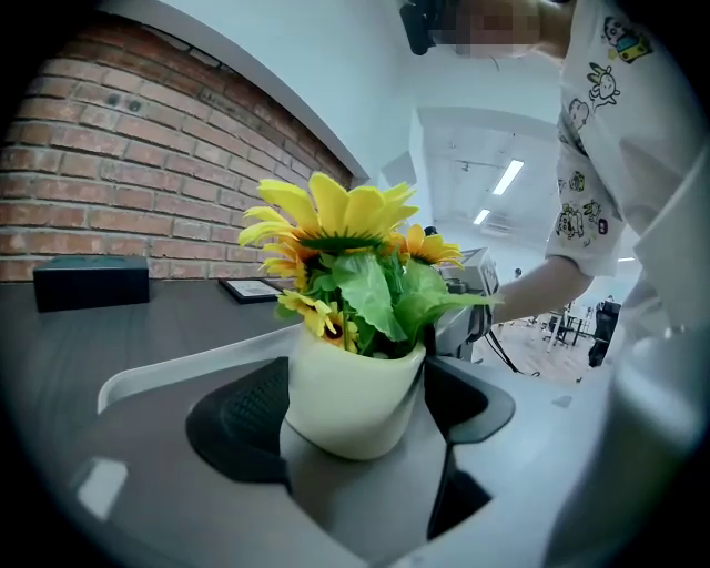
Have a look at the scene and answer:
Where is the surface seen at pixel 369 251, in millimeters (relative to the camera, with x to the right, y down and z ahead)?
(6, -14, 77)

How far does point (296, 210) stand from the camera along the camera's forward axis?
63mm

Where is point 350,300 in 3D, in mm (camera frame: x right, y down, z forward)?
(-3, 8, 69)

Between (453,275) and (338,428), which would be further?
(453,275)

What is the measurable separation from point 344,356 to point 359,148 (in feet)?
3.290

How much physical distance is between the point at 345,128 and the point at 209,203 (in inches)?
25.80

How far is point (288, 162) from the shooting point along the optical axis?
22.62 inches

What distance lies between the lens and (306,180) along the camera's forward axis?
0.686 meters

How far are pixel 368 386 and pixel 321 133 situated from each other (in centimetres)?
85.7

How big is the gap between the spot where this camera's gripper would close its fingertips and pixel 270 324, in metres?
0.242

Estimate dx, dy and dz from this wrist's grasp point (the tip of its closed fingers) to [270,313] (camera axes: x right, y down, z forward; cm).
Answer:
(-19.0, 1.6, 21.9)

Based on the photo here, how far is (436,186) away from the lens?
10.871 ft

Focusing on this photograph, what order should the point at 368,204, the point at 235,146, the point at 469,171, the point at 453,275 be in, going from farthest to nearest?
1. the point at 469,171
2. the point at 235,146
3. the point at 453,275
4. the point at 368,204

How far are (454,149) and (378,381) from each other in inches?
128.09

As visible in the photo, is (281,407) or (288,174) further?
(288,174)

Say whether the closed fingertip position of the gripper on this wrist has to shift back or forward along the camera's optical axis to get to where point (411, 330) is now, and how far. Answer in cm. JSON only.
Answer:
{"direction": "back", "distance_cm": 3.6}

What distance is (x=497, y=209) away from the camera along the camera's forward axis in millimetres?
3359

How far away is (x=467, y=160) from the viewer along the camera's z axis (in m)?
2.138

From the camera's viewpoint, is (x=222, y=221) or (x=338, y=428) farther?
(x=222, y=221)

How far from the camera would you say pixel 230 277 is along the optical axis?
0.494m

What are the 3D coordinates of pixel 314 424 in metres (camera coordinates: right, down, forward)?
(-0.021, 0.074, 0.069)

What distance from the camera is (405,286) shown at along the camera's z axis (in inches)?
3.39

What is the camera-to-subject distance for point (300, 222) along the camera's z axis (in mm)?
66

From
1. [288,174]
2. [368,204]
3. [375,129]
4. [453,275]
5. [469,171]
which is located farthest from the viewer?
[469,171]

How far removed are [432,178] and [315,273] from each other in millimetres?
3988

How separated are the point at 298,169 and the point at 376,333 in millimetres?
797

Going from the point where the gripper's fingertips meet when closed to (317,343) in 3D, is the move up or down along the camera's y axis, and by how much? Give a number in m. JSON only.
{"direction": "up", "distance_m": 0.027}
